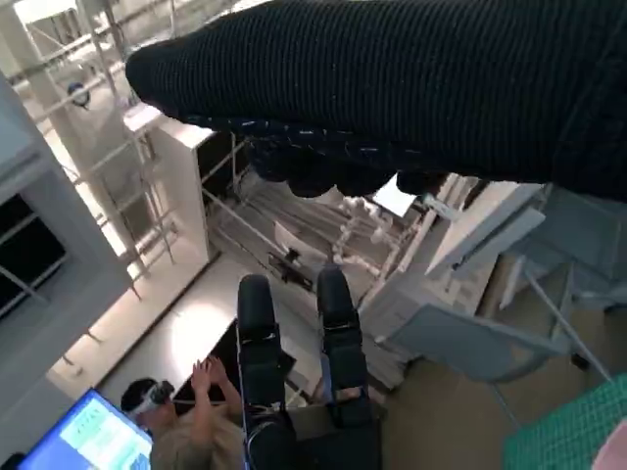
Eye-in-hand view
**Question:** For this image, determine the depth of the spot at (119, 65). (Unit: feet)
**Answer:** 7.9 feet

